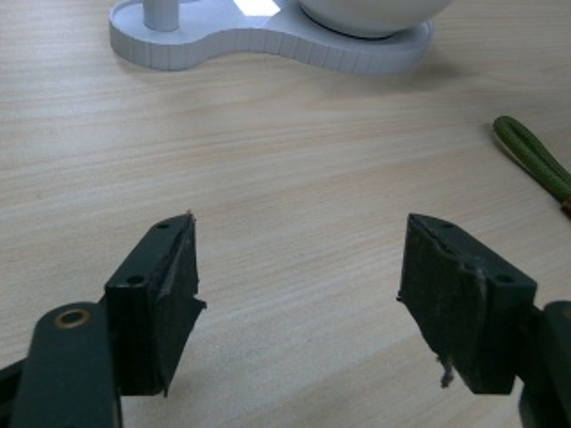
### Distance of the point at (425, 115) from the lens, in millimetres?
Roughly 248mm.

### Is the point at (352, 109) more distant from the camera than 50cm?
No.

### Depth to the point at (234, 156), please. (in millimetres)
Roughly 182mm.

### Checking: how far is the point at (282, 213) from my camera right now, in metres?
Roughly 0.166m.

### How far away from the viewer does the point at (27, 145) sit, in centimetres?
Roughly 15.6cm.

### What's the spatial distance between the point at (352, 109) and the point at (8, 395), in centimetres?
Roughly 21.2cm.

